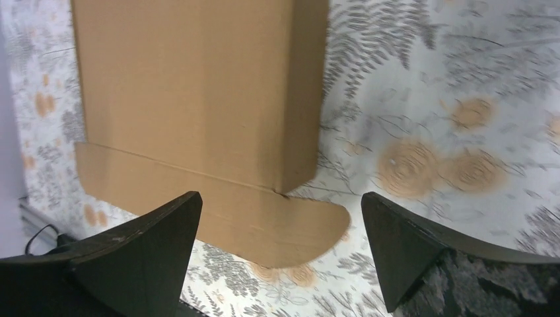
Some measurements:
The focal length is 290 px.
Need the left-right offset of the plain brown corrugated-cardboard paper box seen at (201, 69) wrt the fingertips. (Unit: inches) Count right as positive.
-2.4
Need depth of the plain brown corrugated-cardboard paper box from the camera. (Unit: inches)
8.5
